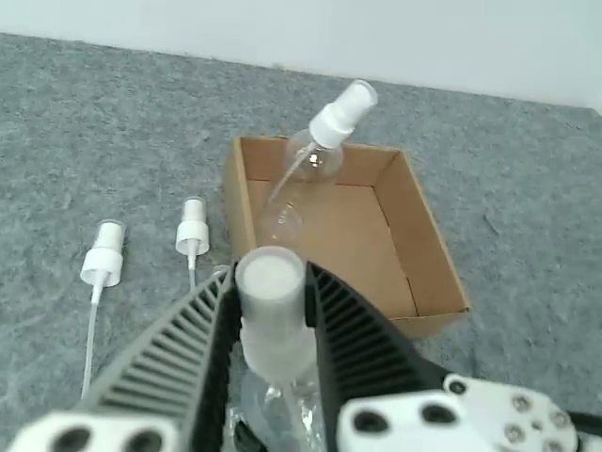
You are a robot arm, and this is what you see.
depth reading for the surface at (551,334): 46 centimetres
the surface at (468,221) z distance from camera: 51 centimetres
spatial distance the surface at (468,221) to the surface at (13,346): 47 centimetres
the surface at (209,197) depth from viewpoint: 43 centimetres
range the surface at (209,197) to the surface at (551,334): 39 centimetres
